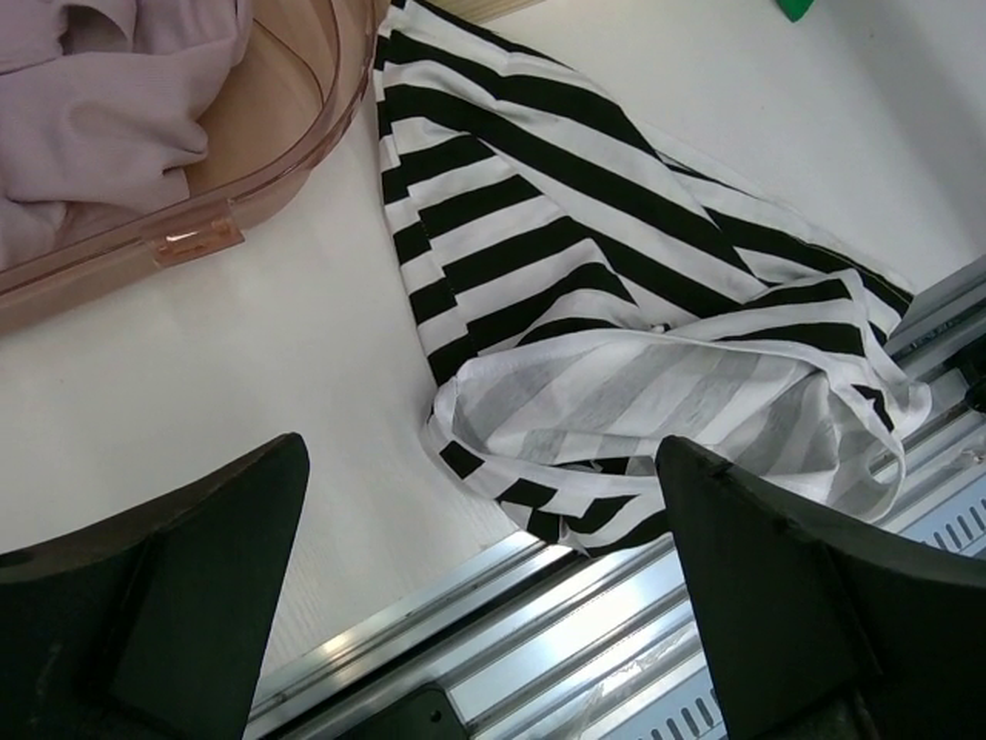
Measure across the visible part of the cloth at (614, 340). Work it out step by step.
Physical size ≈ 35.4 cm
Opposite edges: (383, 193), (882, 512)
Size in pixels = √((882 − 383)² + (512 − 193)²) = 592 px
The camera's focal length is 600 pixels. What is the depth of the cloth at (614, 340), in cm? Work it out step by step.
Distance from the camera = focal length × physical size ÷ size in pixels = 600 × 35.4 ÷ 592 = 35.9 cm
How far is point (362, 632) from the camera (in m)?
0.337
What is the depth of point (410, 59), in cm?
36.0
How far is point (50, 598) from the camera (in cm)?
6.2
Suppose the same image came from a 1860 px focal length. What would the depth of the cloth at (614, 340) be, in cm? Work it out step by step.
Distance from the camera = focal length × physical size ÷ size in pixels = 1860 × 35.4 ÷ 592 = 111.2 cm
